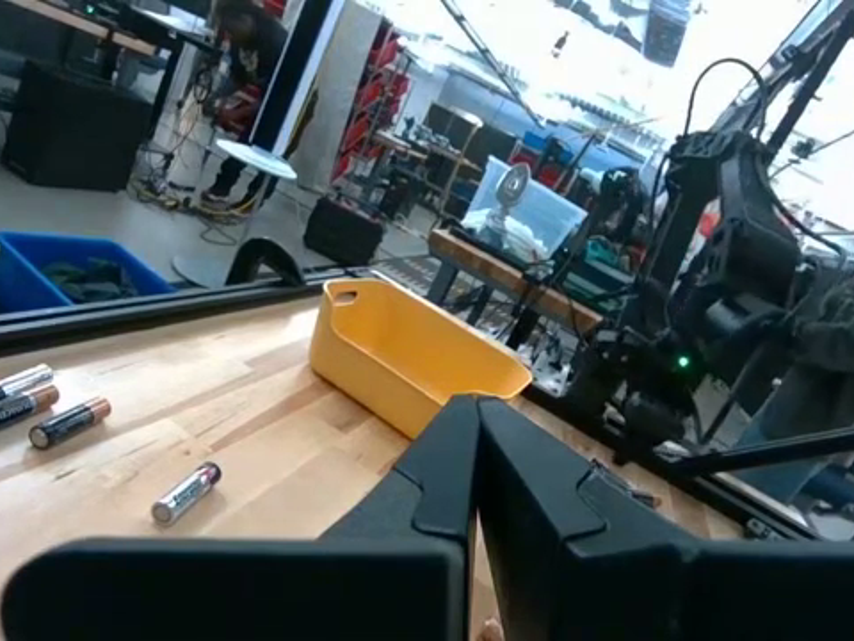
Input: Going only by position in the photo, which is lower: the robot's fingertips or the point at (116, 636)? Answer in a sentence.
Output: In the photo, the point at (116, 636) appears lower than the robot's fingertips.
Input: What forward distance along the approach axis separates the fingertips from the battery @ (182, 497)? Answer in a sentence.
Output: In the gripper's forward direction, the gap from the tips to the battery @ (182, 497) measures 167 millimeters.
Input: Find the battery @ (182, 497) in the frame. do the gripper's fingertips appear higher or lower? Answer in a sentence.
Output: In the frame, the gripper's fingertips appear higher than the battery @ (182, 497).
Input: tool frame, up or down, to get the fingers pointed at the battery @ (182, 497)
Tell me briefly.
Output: You'd move down.
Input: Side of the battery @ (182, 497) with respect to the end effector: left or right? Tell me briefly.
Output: The battery @ (182, 497) is positioned to the gripper's left.
